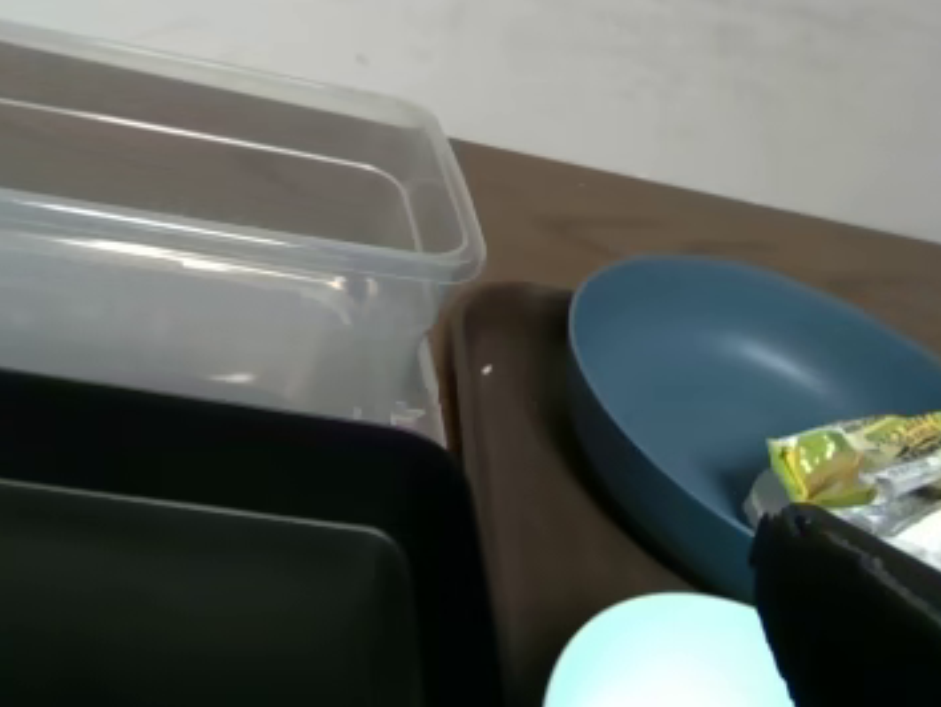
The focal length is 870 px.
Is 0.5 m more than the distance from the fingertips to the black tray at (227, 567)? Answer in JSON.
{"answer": true}
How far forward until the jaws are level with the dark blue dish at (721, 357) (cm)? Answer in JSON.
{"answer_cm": 29.1}
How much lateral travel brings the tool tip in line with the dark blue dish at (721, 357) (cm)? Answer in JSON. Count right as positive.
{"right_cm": 17.9}
